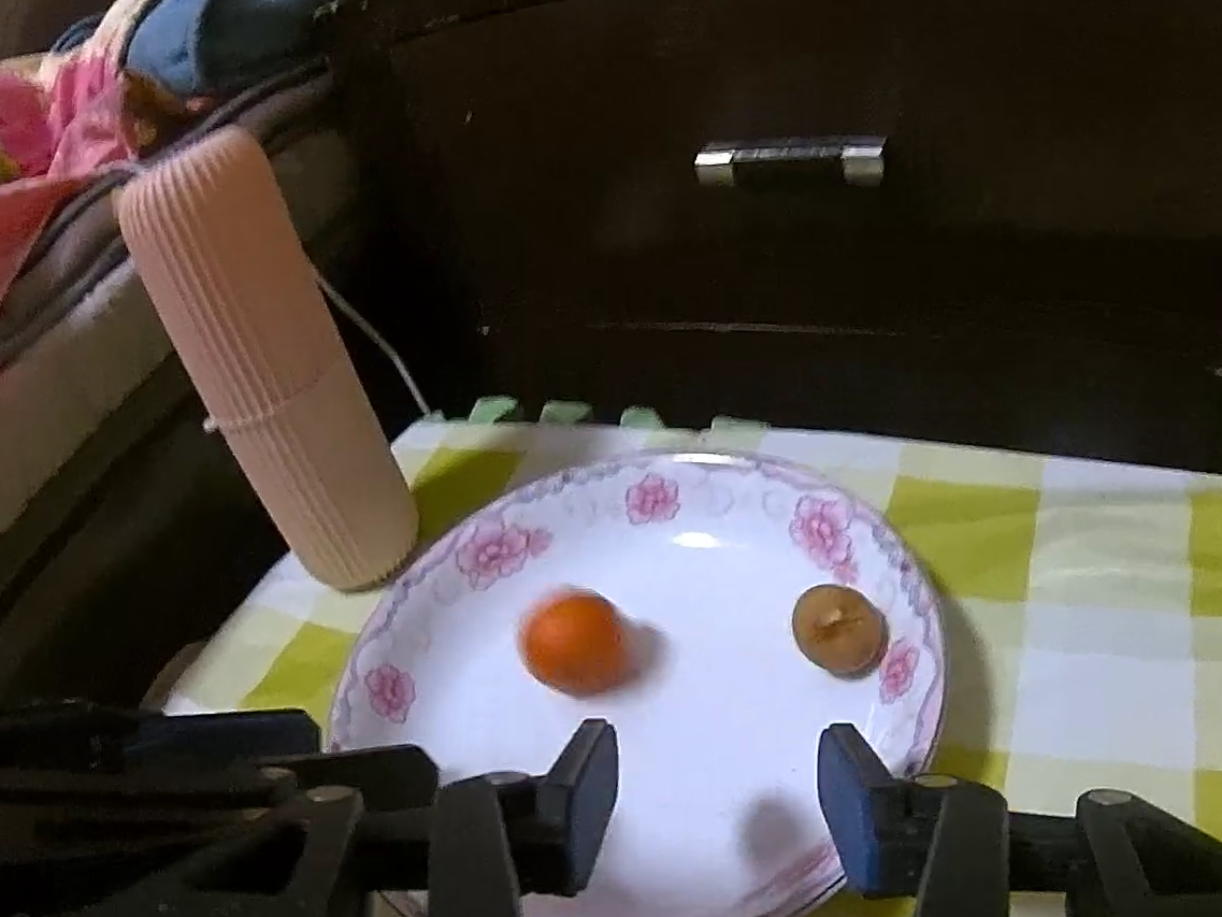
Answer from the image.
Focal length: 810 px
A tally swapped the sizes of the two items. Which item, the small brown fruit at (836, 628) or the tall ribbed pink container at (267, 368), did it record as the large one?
the small brown fruit
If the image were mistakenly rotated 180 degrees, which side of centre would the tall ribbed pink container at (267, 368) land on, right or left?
right
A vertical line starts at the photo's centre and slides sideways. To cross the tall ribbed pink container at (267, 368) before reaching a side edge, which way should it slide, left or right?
left
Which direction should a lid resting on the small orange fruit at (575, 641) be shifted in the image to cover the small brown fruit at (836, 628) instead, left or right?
right
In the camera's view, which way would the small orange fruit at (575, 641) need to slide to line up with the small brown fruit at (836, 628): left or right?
right
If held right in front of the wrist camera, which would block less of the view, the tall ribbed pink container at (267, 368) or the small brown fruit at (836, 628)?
the small brown fruit
